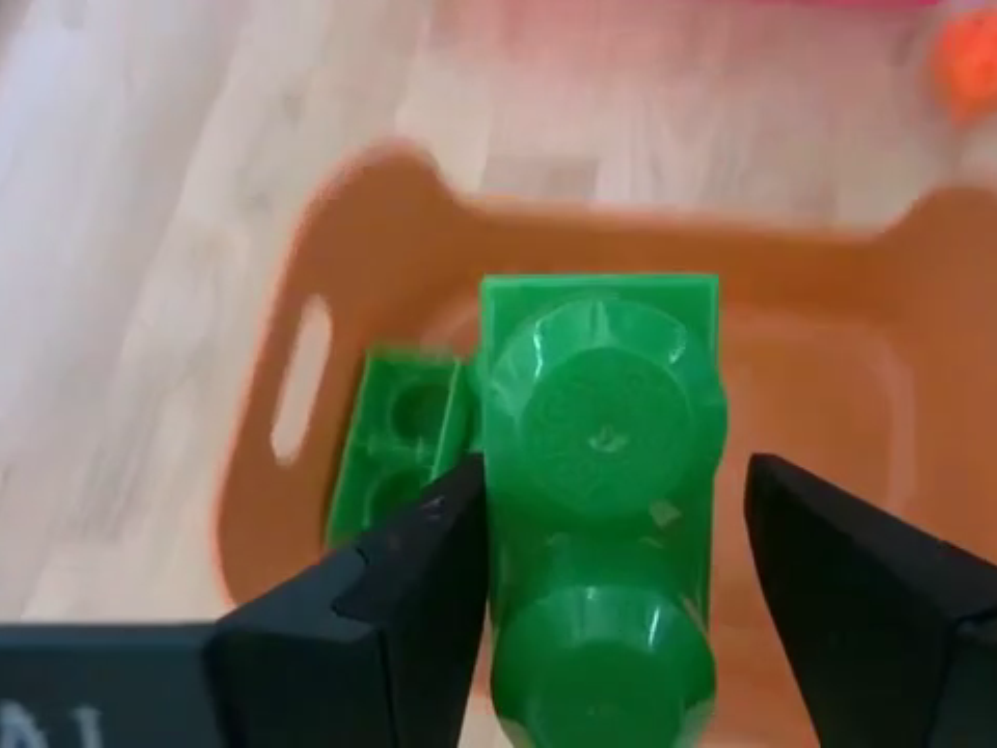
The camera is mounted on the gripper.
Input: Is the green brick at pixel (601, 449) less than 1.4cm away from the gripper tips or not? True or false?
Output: False.
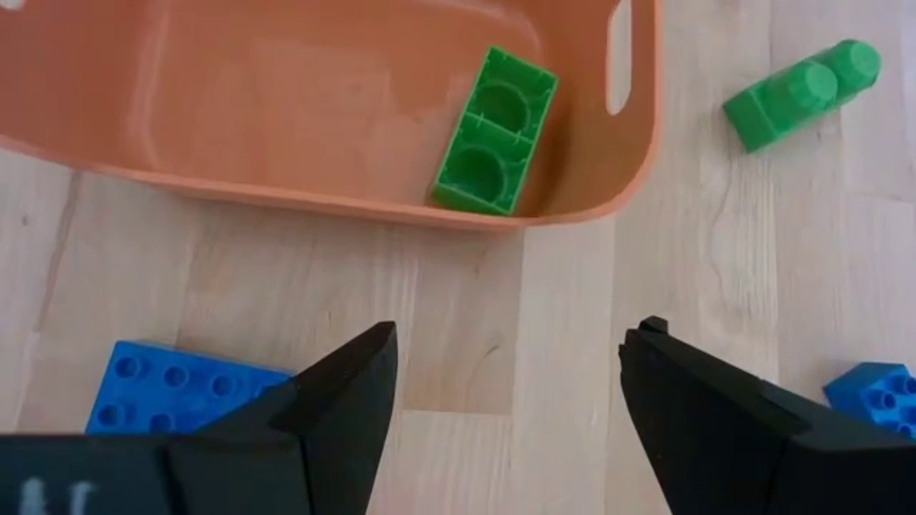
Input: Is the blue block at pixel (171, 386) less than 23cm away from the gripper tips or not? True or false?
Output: True.
